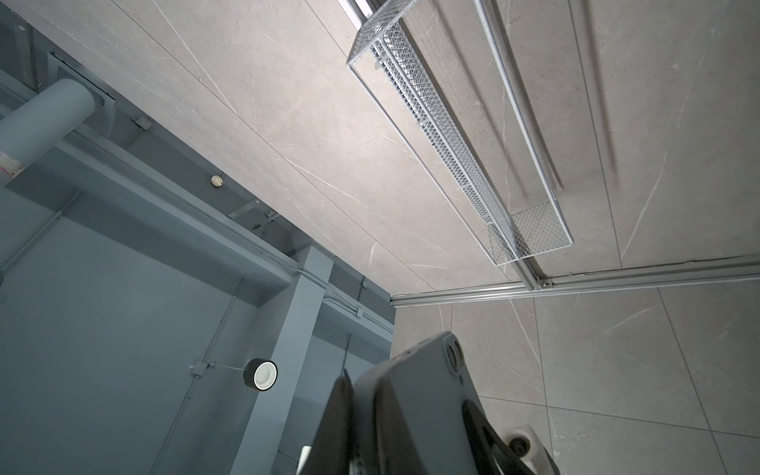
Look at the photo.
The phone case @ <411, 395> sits 1.4 inches from the gripper's fingertips.
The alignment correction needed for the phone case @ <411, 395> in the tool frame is 0.9 inches to the right and 0.9 inches down.
